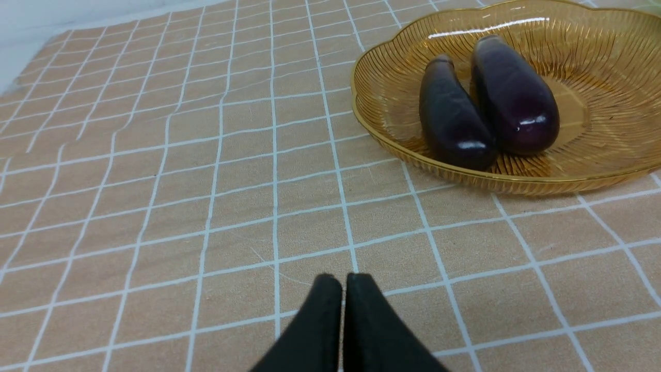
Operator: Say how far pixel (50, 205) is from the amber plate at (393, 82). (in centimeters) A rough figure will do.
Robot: 30
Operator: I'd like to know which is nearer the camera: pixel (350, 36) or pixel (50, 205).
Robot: pixel (50, 205)
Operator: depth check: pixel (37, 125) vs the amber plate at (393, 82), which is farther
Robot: pixel (37, 125)
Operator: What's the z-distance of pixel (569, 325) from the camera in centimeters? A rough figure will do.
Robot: 23
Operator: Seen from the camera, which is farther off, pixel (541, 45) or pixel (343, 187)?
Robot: pixel (541, 45)
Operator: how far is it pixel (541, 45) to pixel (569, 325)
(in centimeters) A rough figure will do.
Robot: 27
